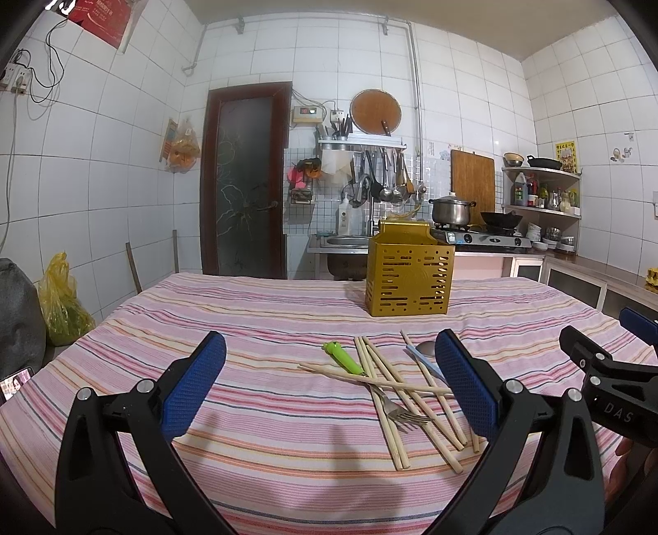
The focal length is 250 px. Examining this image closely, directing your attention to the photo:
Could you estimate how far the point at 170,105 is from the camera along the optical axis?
133.2 cm

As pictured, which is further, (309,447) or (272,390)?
(272,390)

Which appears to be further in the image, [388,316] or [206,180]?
[206,180]

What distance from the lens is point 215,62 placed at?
1408 mm

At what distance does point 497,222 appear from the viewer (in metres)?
1.39

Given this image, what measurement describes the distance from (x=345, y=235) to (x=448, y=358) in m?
1.56

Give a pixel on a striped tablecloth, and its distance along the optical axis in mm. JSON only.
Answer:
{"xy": [267, 394], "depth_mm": 227}

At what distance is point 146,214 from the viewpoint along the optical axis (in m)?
1.30

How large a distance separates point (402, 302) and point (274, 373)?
264mm

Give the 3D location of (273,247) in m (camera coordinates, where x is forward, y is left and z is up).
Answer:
(1.750, 0.386, 0.106)

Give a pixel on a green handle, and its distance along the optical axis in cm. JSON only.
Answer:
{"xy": [343, 357], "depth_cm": 29.5}

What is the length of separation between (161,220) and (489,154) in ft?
8.44

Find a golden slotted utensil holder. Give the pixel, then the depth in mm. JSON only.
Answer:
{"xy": [408, 277], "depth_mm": 426}

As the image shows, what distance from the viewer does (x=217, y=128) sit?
1.56m

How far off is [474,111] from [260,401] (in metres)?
2.31

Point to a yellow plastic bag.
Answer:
(62, 300)

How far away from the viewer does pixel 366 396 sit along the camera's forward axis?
23.1 cm

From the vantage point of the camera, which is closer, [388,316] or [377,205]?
[388,316]

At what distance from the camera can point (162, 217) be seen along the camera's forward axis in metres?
1.50

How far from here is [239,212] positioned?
1704 mm

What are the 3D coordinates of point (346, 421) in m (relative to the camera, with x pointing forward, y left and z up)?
(0.196, -0.016, -0.143)
